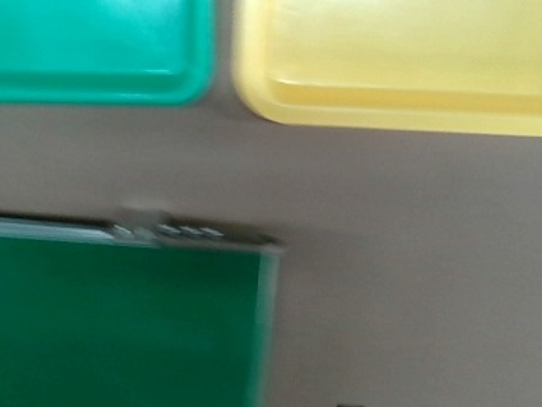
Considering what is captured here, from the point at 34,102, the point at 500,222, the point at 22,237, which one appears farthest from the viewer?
the point at 500,222

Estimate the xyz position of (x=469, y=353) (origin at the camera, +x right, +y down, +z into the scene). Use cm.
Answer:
(15.9, 12.1, 49.3)

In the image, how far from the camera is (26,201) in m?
0.443

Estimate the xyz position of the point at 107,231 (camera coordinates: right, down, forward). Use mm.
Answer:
(-112, 19, 393)

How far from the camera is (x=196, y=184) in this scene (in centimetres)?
44.4

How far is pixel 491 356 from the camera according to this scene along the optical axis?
1.623ft

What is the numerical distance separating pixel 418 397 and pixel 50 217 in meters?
0.335

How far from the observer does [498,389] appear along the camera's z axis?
0.504 metres

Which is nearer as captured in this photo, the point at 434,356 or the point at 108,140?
the point at 108,140

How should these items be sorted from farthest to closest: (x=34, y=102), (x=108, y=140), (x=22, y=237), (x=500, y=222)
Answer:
(x=500, y=222) > (x=108, y=140) > (x=34, y=102) > (x=22, y=237)

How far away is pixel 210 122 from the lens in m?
0.431

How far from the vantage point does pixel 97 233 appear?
1.277 ft

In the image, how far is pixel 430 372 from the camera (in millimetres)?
497

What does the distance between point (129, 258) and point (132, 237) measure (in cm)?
1.4

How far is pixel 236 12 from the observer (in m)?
0.407

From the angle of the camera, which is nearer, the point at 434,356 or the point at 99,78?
the point at 99,78

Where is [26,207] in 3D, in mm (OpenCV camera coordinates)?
(-192, 3, 444)

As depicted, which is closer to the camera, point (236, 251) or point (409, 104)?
point (236, 251)

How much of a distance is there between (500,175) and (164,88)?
25.4cm

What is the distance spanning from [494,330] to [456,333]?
1.17 inches

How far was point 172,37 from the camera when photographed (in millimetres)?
413

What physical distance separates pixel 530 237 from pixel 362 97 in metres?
0.172
